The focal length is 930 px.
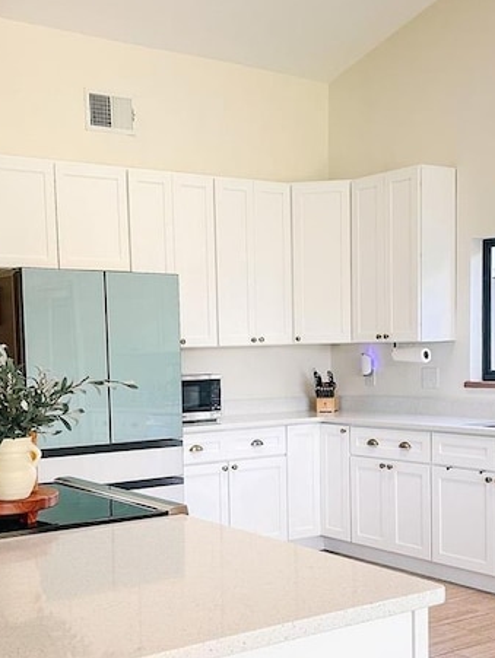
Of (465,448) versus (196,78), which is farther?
(196,78)

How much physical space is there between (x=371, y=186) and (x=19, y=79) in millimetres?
2160

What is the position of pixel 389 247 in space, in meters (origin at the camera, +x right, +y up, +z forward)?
(0.86, 0.49, 5.70)

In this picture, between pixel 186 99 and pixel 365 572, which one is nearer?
pixel 365 572

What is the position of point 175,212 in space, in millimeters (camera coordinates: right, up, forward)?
(-420, 678, 5550)

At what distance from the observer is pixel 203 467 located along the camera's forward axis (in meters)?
5.30

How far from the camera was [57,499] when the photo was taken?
2311 mm

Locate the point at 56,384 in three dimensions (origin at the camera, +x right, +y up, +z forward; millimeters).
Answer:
(-448, -131, 2175)

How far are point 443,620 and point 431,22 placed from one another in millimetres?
3602

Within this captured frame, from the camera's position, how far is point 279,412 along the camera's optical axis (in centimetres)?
631

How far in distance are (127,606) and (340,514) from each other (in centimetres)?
435

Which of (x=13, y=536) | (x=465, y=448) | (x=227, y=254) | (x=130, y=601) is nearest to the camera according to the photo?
(x=130, y=601)

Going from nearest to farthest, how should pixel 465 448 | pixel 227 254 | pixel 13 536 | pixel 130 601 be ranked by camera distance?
pixel 130 601
pixel 13 536
pixel 465 448
pixel 227 254

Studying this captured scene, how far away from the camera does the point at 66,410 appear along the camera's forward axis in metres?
2.17

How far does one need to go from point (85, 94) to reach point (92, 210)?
0.84 meters

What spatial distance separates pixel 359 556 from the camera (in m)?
5.67

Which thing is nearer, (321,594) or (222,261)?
(321,594)

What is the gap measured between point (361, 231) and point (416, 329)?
0.77 meters

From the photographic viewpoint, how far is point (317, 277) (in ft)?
19.7

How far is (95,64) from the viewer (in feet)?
18.6

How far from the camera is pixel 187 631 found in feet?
4.39

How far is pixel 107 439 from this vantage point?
488 cm

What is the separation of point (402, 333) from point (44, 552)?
3.97m
